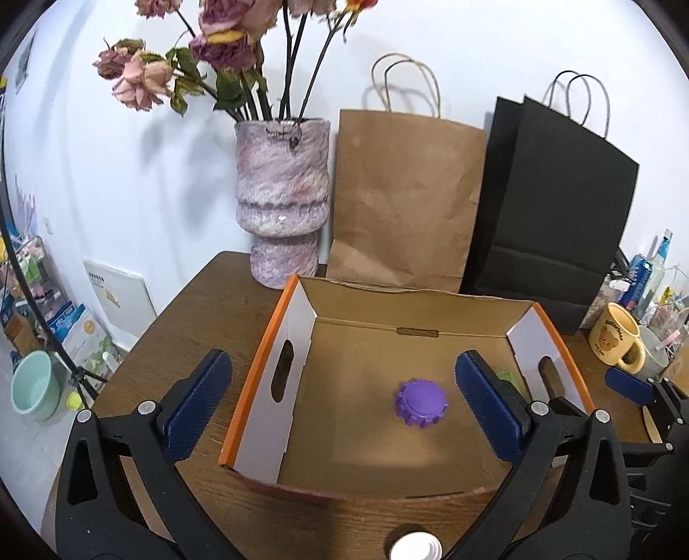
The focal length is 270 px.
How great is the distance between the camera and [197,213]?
466 millimetres

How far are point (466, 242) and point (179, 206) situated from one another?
0.535 m

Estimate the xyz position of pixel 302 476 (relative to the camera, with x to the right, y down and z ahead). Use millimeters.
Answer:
(-33, 169, 173)

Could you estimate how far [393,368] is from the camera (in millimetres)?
282

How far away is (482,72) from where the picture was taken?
262 millimetres

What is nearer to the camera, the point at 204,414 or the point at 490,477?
the point at 204,414

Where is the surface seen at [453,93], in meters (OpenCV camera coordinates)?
(0.159, -0.258, 0.293)

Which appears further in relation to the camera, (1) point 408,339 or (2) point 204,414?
(1) point 408,339

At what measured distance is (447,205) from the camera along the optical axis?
1.060ft

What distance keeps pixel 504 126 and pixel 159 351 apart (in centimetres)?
51.7

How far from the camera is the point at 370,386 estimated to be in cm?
26.1

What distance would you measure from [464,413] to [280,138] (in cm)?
35.6

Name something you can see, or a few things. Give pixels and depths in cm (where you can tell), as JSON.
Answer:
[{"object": "white ribbed cap", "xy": [416, 549]}, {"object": "brown paper bag", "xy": [405, 194], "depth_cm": 33.1}, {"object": "yellow bear mug", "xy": [616, 340]}, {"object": "open cardboard box", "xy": [267, 371], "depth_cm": 20.1}, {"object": "black paper bag", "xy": [556, 207], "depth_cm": 25.2}, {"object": "purple ridged lid", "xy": [421, 403], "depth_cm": 22.5}]

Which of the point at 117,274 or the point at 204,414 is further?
the point at 117,274

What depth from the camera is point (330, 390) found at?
25.3cm

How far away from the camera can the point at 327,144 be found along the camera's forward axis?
0.302 metres

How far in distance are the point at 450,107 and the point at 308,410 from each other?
16.68 inches

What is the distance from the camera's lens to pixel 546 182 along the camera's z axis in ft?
0.795
